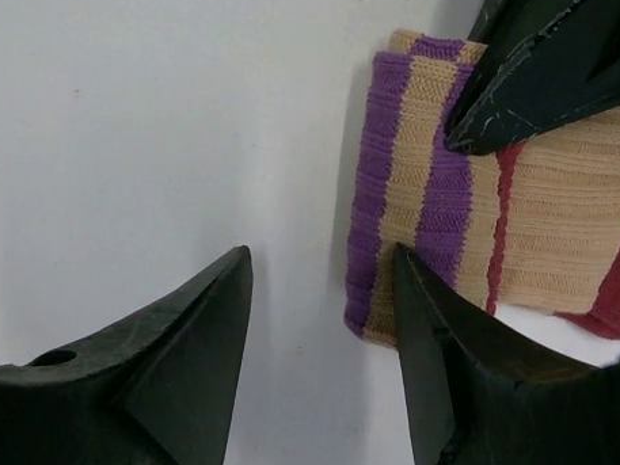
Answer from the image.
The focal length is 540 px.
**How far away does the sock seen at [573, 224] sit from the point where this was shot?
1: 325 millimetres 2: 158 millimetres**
2

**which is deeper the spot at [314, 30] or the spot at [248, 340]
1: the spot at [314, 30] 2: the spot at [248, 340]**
2

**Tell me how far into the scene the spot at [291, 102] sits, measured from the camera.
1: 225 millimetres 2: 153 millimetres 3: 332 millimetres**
2

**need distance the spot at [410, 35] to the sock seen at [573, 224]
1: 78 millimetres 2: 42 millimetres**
1

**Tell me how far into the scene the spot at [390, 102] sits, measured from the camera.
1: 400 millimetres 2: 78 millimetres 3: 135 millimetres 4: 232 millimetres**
3

